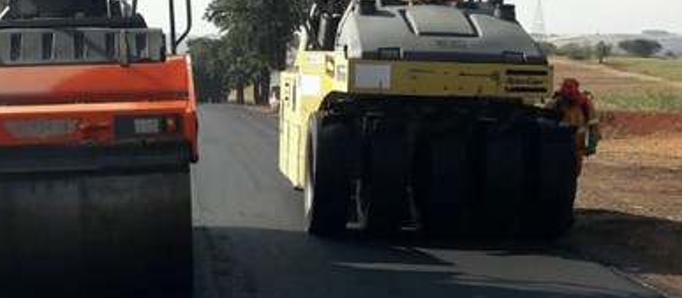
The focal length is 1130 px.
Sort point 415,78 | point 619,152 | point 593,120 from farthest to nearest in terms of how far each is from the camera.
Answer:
point 619,152 > point 593,120 > point 415,78

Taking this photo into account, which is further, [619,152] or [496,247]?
[619,152]

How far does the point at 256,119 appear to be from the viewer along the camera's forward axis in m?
31.6

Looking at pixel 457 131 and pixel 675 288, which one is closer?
pixel 675 288

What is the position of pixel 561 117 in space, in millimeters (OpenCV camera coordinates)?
(1868, -274, 9761)

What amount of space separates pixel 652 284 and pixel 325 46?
3874mm

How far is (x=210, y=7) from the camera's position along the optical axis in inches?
2053

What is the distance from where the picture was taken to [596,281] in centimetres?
772

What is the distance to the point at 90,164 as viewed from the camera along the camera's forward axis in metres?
6.25

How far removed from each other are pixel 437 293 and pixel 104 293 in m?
2.08

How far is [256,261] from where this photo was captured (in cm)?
821

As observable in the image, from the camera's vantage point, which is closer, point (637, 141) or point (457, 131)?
point (457, 131)

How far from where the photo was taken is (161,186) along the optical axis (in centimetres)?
643

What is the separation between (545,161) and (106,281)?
395cm

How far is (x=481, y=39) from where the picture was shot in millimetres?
9189

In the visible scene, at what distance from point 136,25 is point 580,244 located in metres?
4.20

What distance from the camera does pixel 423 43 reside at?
904 cm

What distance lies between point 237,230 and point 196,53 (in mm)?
57173

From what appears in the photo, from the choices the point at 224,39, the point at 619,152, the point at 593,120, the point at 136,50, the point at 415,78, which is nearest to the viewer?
the point at 136,50

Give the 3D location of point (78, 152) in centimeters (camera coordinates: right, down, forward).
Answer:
(-148, 2, 625)

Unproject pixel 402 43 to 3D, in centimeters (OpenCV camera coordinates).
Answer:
(49, -84, 900)

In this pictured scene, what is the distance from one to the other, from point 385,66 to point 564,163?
5.41 ft

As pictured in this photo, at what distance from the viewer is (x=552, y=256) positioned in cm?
871
